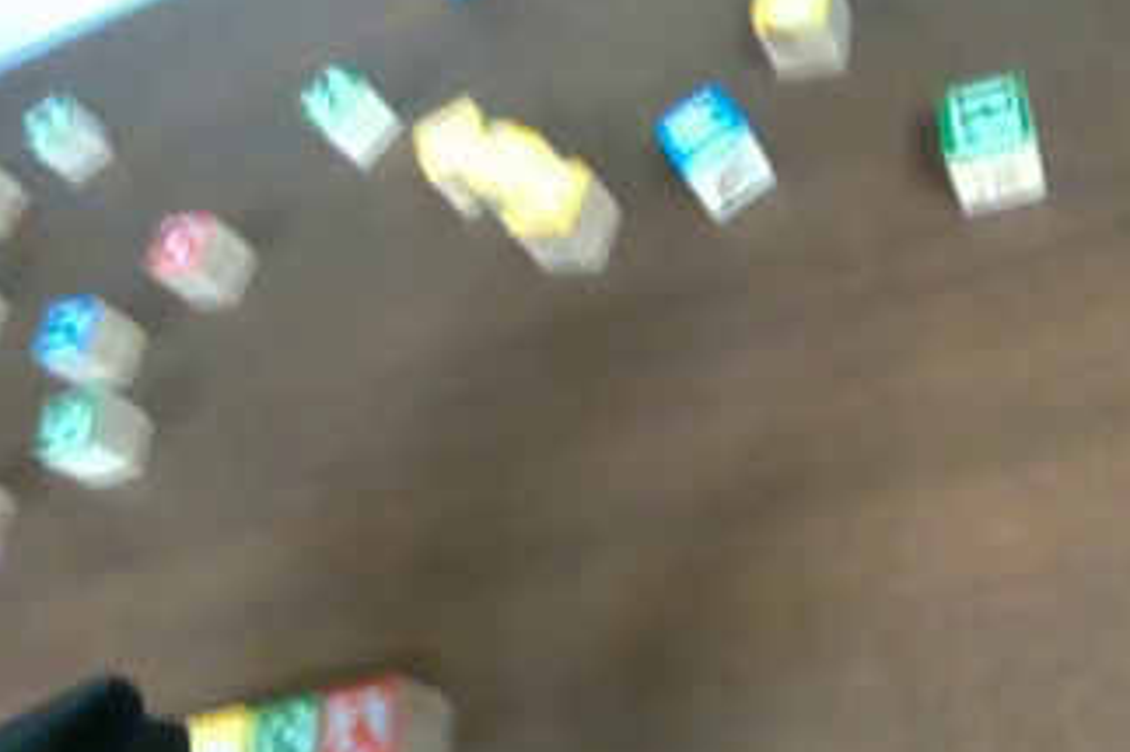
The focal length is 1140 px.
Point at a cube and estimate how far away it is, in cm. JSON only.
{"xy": [988, 141], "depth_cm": 38.7}
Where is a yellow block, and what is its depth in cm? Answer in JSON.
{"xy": [218, 725], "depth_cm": 39.2}
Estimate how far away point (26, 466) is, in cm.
55.7
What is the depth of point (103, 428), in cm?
51.6
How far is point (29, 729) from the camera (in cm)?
7.8
